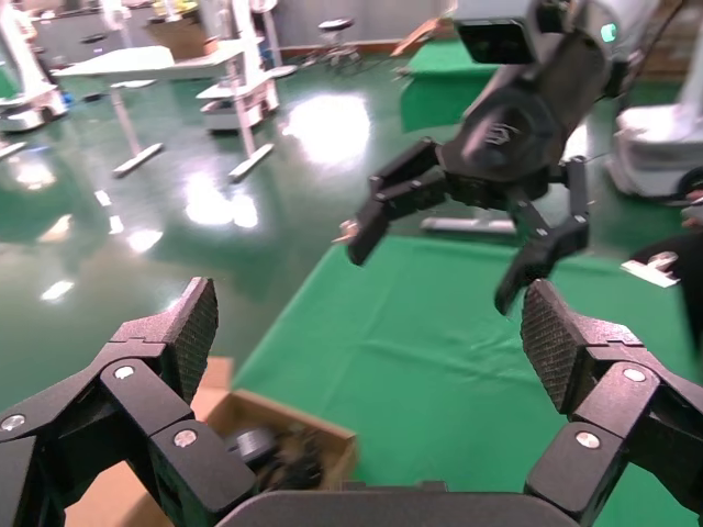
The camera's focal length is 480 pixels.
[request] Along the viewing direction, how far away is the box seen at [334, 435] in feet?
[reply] Roughly 1.8 feet from the viewpoint.
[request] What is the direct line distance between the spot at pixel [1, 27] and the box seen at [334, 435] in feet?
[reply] Straight line: 17.3 feet.
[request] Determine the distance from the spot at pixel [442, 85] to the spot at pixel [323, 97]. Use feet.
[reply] 8.5 feet or so.
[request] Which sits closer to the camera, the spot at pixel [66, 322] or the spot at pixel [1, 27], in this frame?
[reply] The spot at pixel [66, 322] is closer to the camera.
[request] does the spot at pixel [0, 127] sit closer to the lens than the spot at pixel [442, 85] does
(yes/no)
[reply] No.
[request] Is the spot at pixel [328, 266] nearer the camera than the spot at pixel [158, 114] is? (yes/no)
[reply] Yes.
